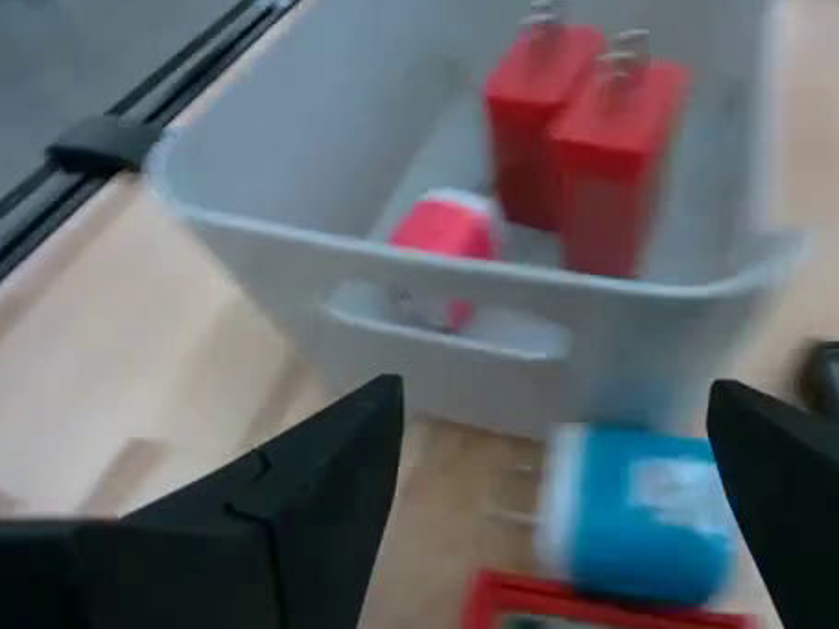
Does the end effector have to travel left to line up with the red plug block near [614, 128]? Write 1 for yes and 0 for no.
0

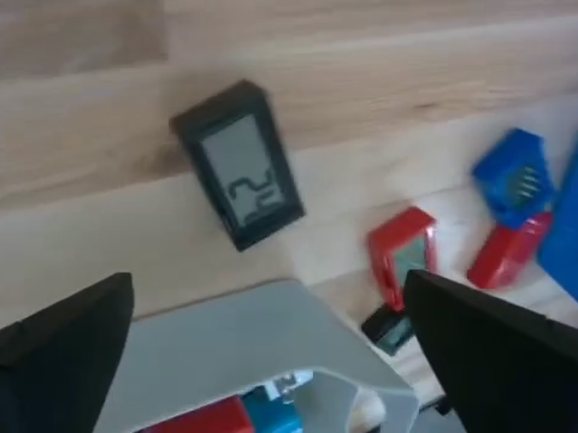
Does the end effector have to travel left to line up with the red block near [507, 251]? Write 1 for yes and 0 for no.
0

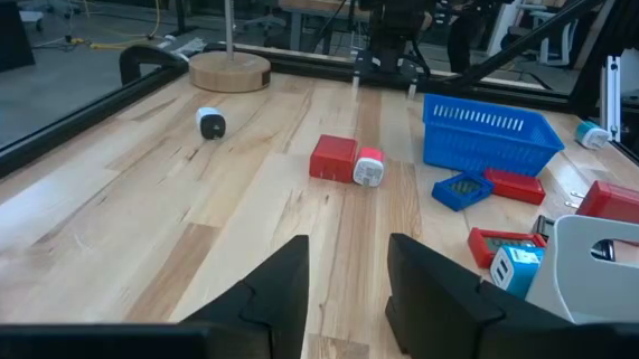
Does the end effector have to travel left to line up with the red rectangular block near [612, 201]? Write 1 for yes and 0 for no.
0

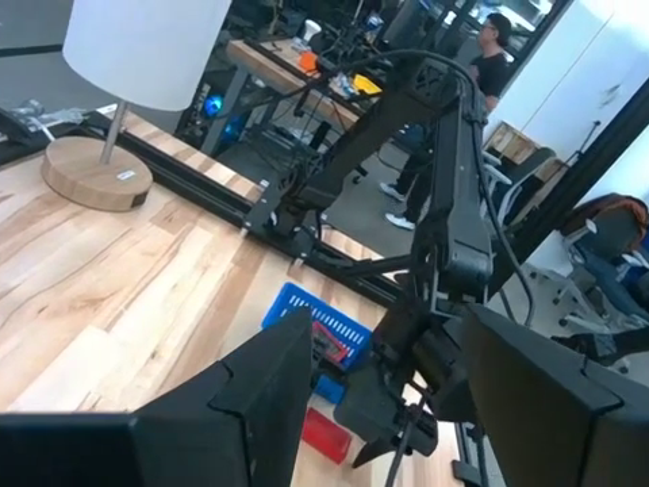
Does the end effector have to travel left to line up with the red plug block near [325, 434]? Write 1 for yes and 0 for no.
1

